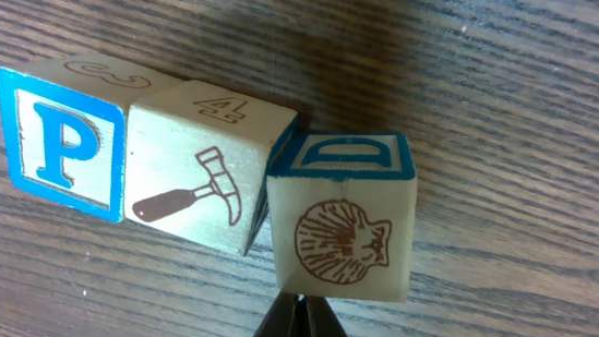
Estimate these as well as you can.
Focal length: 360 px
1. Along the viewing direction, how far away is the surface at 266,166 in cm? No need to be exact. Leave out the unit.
7
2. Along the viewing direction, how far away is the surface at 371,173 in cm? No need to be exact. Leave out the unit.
7
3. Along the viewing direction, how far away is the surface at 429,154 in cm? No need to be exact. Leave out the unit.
9
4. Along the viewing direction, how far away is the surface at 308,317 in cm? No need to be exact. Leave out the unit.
7
